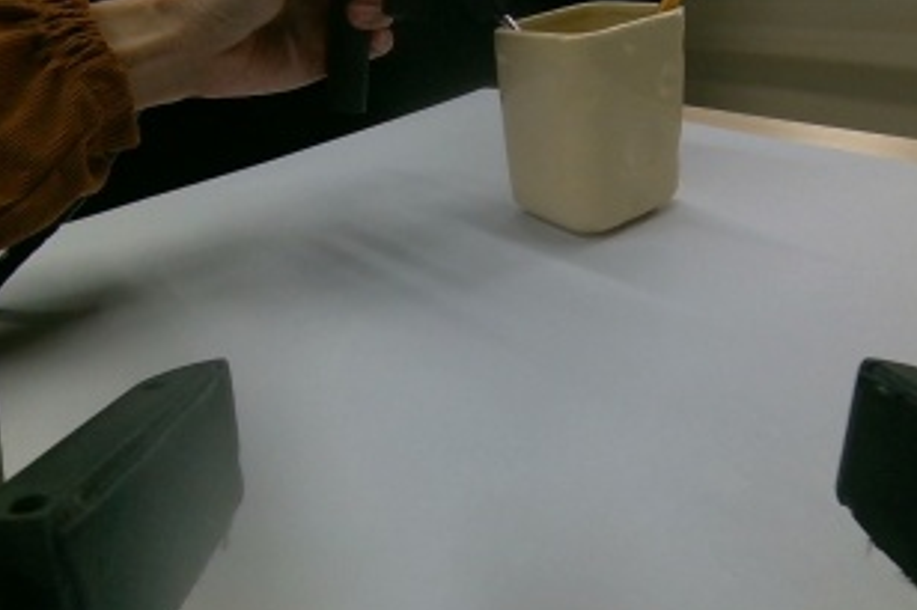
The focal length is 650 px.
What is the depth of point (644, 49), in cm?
32.4
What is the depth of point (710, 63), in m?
1.595
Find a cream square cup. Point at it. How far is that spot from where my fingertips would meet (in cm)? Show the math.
Where the fingertips would meet: at (532, 378), depth ≈ 11.2 cm
Cream square cup: at (590, 63), depth ≈ 31.6 cm
Ahead = object depth − fingertip depth = 31.6 − 11.2 = 20.4 cm
Right of the fingertips ≈ 4.5 cm
Down from the fingertips ≈ -14.2 cm
Total distance = √(ahead² + right² + down²) = √(20.4² + 4.5² + (-14.2)²) = 25.3 cm
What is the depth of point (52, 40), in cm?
30.9
